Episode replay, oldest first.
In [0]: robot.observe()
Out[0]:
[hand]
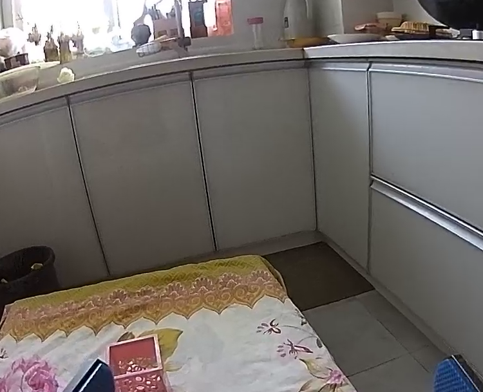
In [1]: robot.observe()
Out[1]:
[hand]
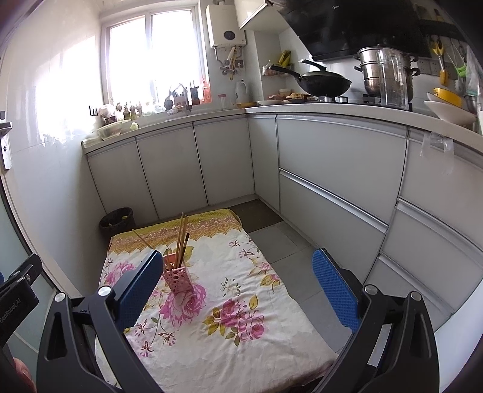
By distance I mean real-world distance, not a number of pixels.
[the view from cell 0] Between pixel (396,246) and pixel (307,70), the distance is 0.69m.
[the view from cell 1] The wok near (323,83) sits 0.75m from the camera.
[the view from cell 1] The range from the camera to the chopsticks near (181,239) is 0.51m.
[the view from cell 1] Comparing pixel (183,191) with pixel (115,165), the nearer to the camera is pixel (115,165).
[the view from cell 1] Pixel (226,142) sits 1.30m from the camera.
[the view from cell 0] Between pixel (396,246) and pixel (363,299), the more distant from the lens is pixel (363,299).
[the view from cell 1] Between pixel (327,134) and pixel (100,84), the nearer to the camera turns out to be pixel (327,134).
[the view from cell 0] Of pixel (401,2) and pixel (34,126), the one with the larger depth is pixel (401,2).
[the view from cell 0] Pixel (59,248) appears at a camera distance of 1.28m.
